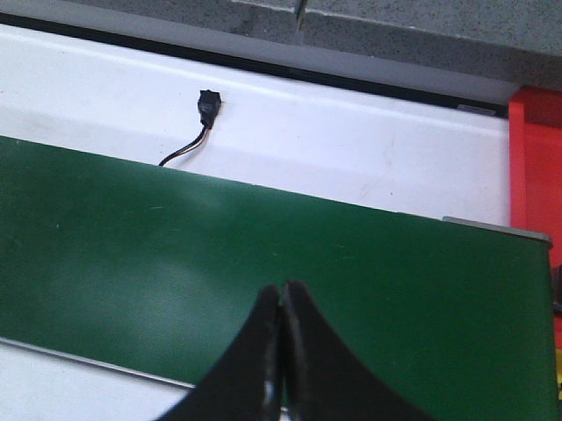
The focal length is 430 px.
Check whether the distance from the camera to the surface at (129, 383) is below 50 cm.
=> yep
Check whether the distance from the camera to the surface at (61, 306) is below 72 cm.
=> yep
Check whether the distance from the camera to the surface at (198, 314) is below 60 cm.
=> yep
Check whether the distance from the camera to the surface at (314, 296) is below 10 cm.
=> nope
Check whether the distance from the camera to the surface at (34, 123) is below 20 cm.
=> nope
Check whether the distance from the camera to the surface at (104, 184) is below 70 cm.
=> yep
